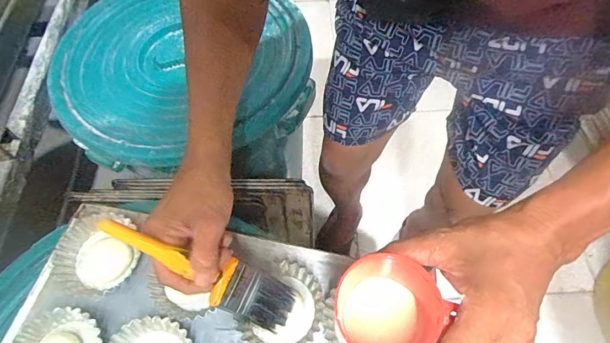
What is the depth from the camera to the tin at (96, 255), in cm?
45.1
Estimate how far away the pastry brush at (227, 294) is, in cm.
34.2
